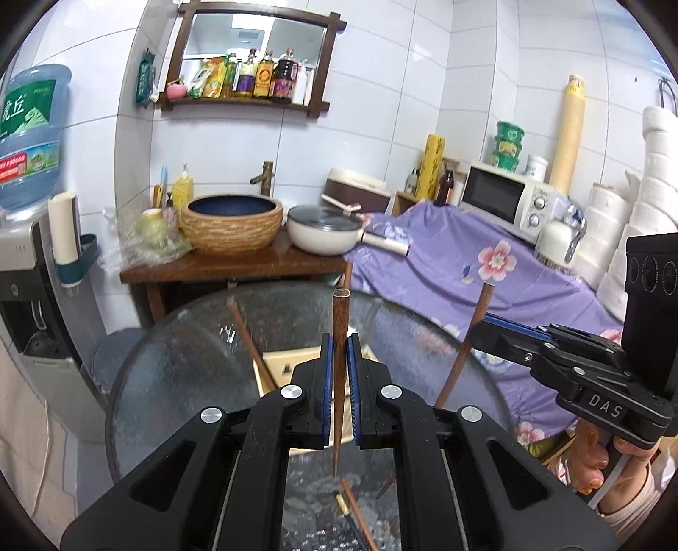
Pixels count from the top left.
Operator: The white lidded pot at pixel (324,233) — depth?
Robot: around 85.5 centimetres
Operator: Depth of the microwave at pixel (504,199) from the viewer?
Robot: around 90.1 centimetres
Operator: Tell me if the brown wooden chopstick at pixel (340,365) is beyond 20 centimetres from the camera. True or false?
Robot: false
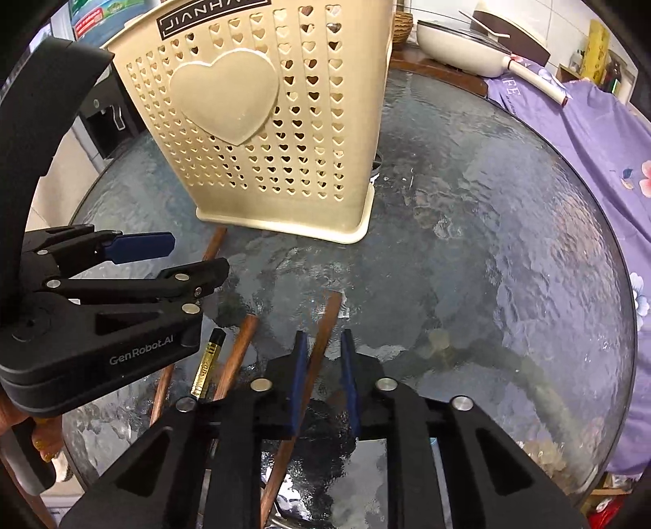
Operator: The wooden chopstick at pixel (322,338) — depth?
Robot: around 13.1 centimetres
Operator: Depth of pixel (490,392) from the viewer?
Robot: around 11.0 centimetres
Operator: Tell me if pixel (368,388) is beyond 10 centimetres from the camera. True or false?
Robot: false
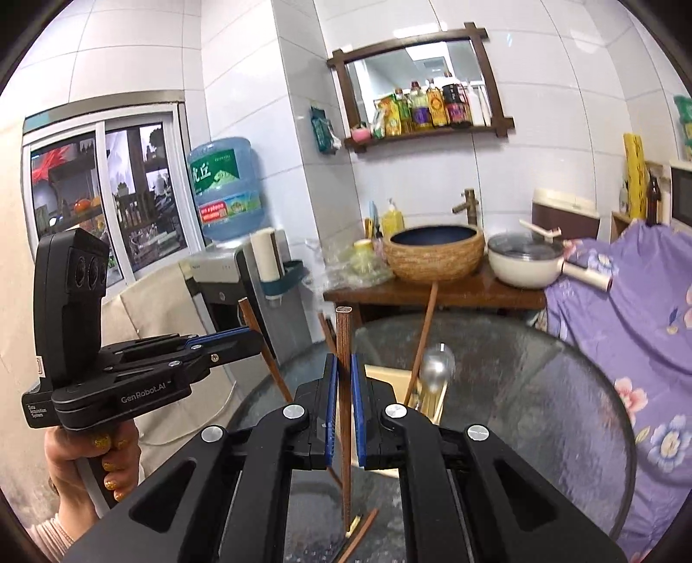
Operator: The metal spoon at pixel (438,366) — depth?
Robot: around 27.6 centimetres
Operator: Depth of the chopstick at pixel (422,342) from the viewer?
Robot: around 29.3 centimetres
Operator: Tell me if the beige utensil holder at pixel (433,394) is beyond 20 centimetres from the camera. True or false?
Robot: true
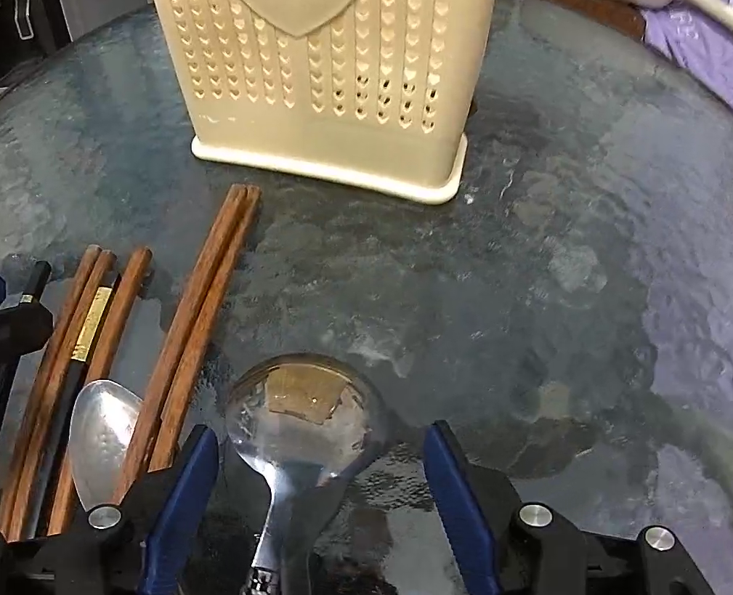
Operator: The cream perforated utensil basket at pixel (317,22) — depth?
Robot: around 13.5 centimetres
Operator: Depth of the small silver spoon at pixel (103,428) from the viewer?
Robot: around 11.7 centimetres
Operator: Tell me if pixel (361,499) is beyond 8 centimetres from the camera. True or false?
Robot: true
